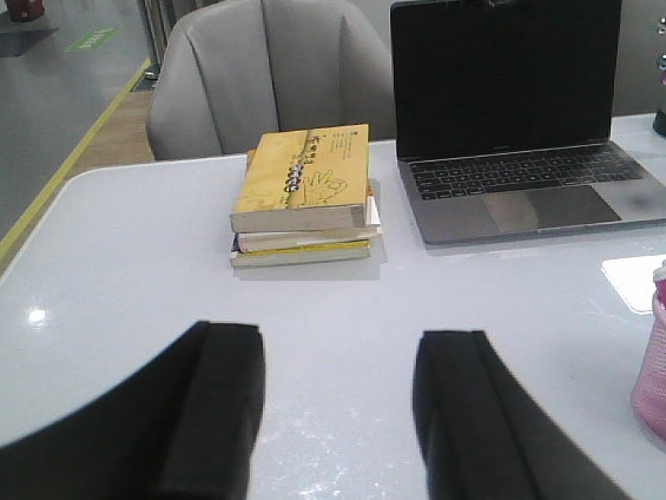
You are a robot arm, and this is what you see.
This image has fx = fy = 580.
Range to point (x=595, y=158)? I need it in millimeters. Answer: 760 mm, roughly.
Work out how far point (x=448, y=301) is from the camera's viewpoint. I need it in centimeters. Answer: It's roughly 56 cm from the lens.
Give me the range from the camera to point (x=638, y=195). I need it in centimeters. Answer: It's about 68 cm away.
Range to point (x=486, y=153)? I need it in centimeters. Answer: 80 cm from the camera.
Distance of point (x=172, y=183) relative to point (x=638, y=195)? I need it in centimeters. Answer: That's roughly 61 cm.
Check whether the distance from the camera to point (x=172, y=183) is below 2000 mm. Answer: Yep.
